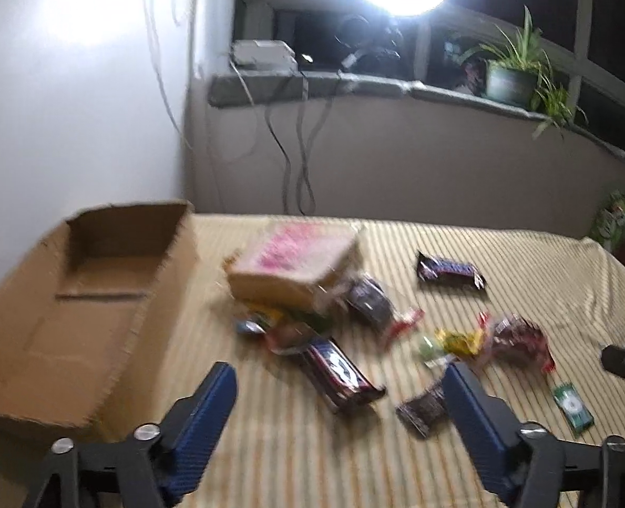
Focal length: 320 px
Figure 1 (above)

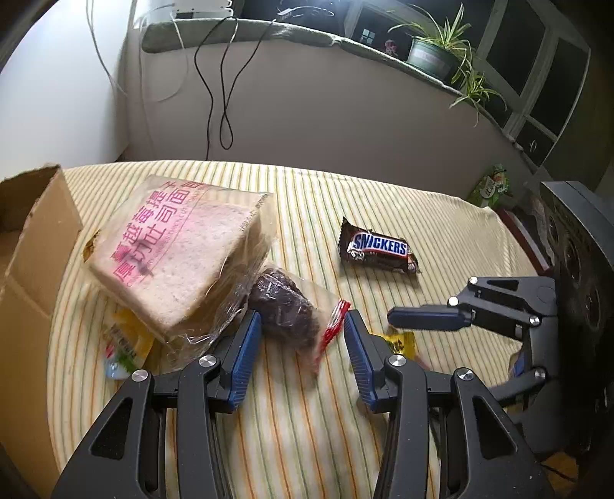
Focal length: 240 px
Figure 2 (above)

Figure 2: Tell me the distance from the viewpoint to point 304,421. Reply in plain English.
That's 0.108 m.

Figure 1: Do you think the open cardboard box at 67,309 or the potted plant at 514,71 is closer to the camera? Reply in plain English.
The open cardboard box is closer to the camera.

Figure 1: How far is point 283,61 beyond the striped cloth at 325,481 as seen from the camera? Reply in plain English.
Point 283,61 is farther by 0.503 m.

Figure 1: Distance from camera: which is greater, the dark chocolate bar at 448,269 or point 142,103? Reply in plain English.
I think point 142,103.

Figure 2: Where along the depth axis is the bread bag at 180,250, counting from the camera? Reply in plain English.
0.099 m, roughly.

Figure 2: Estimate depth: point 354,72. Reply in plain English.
That's 0.402 m.

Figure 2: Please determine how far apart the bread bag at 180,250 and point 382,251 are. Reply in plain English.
roughly 0.148 m

